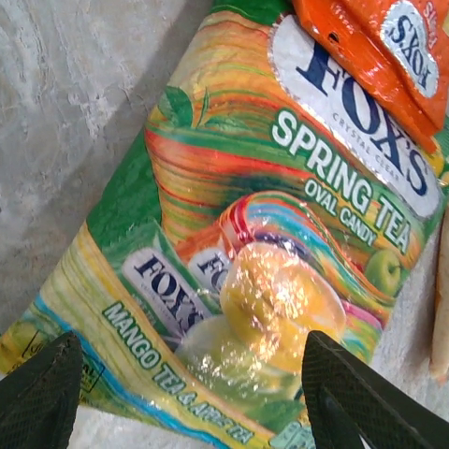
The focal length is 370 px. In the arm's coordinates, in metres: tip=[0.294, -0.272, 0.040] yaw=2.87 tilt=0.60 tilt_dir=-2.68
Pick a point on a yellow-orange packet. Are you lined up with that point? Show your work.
Yellow-orange packet: at (398, 46)
Going straight down, the gripper lands at: (192, 352)
Offset right in the picture ≈ 0.082 m
Offset up in the picture ≈ 0.091 m
Picture right, in the arm's axes = (cos(yaw), sin(yaw)) = (cos(2.87), sin(2.87)) = (-0.963, 0.268)
Picture up, in the arm's axes = (-sin(yaw), cos(yaw)) = (-0.268, -0.963)
Move = offset right · picture right + offset up · picture up = 0.082 · (-0.963, 0.268) + 0.091 · (-0.268, -0.963) = (-0.103, -0.066) m
Goal = tip + move = (0.294, -0.272) + (-0.103, -0.066) = (0.191, -0.338) m
Distance to move = √((-0.103)² + (-0.066)²) = 0.122 m
Lined up (within 0.02 m)? 0.122 ≥ 0.02, so no
